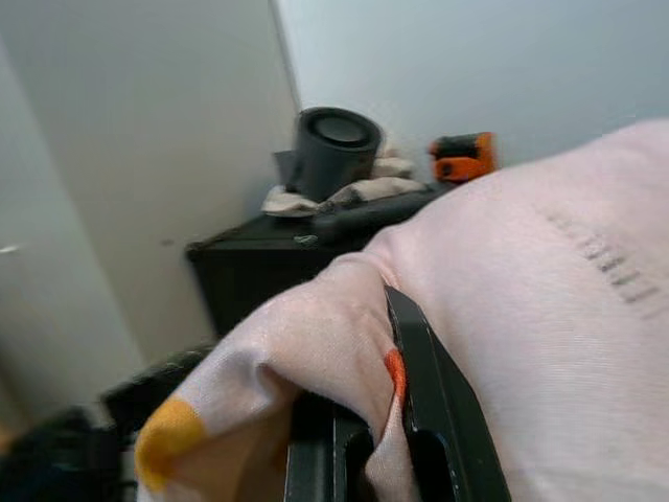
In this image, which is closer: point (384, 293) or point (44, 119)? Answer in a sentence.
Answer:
Of point (384, 293) and point (44, 119), the one in front from the camera's view is point (384, 293).
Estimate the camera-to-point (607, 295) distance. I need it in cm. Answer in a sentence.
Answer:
From where the picture was taken, point (607, 295) is about 7.8 cm away.
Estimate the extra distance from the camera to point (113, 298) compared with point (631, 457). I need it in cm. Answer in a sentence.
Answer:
The extra depth of point (113, 298) over point (631, 457) is 46.7 cm.
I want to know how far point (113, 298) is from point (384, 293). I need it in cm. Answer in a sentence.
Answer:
A string stretched from point (113, 298) to point (384, 293) would measure 52.1 cm.
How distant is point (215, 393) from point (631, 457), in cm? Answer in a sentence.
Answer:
distance from point (631, 457) to point (215, 393) is roughly 6.4 cm
